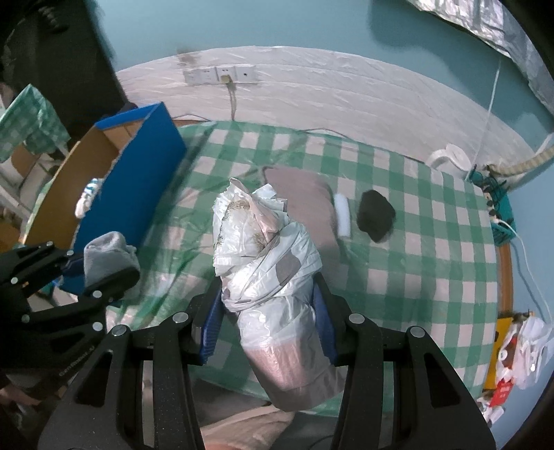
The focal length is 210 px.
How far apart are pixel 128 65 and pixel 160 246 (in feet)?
3.540

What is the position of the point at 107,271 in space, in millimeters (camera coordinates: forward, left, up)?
(126, 122, -36)

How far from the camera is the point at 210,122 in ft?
1.327

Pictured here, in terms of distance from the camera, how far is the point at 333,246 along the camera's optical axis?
23.8 centimetres

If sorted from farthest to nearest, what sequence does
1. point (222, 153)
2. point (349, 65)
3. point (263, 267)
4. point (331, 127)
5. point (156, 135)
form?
point (331, 127)
point (349, 65)
point (222, 153)
point (156, 135)
point (263, 267)

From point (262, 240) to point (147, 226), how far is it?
0.265 metres

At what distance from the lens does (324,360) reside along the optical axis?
9.5cm

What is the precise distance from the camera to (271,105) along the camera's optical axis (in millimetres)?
780

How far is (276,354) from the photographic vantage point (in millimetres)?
85

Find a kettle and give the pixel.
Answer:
(448,159)

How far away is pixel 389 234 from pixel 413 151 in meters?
0.681

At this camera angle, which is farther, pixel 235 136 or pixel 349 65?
pixel 349 65

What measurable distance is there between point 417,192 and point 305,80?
58.0cm

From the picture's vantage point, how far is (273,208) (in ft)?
0.371

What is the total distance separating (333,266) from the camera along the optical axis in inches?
8.91

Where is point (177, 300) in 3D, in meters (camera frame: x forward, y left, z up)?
(0.246, 0.116, -0.098)

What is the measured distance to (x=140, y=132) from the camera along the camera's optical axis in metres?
0.241

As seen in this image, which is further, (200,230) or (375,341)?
(200,230)
